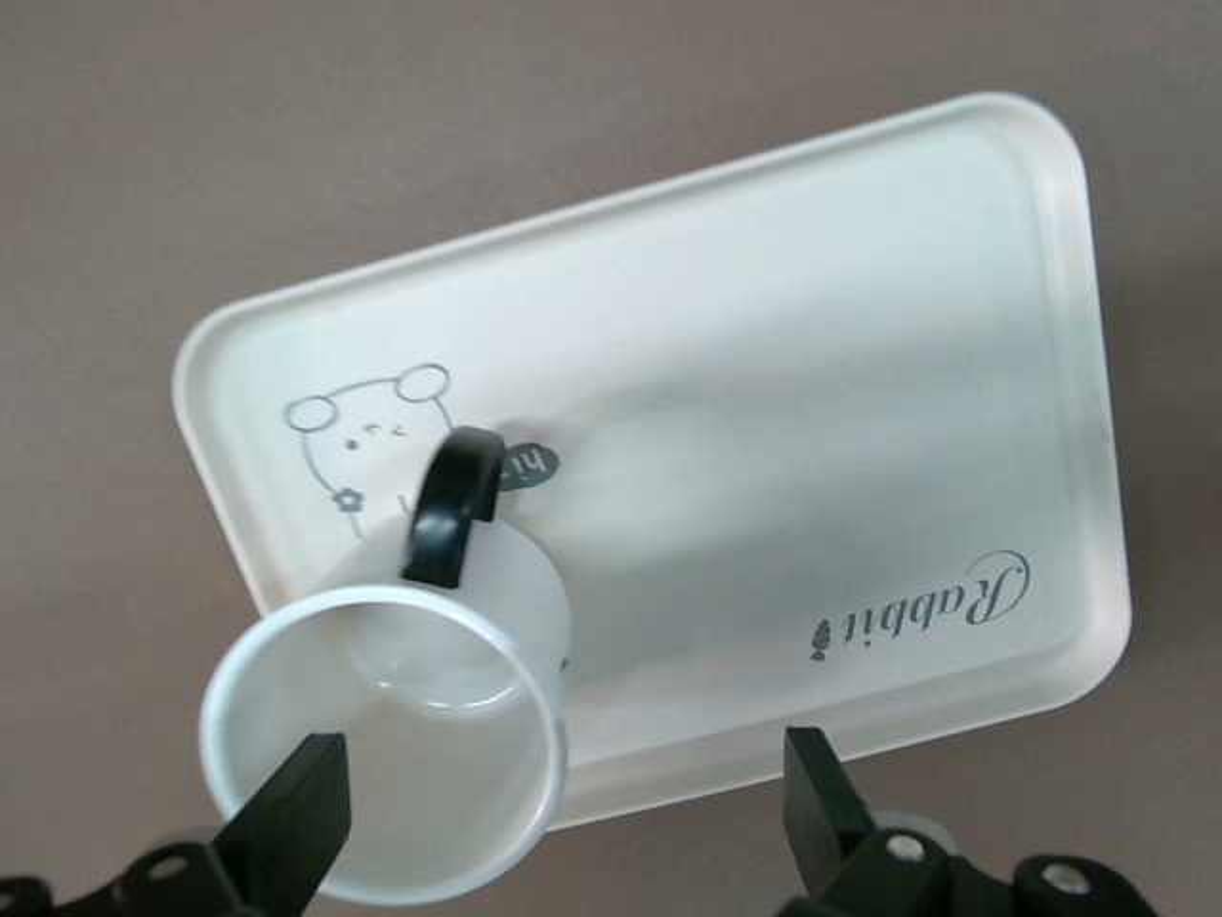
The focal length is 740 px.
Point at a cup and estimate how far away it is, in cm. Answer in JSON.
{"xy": [430, 663], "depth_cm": 27.6}
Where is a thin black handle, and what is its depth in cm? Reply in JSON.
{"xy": [461, 486], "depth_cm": 19.6}
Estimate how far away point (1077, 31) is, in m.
0.23
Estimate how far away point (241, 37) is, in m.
0.23
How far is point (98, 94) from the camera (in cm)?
23.4
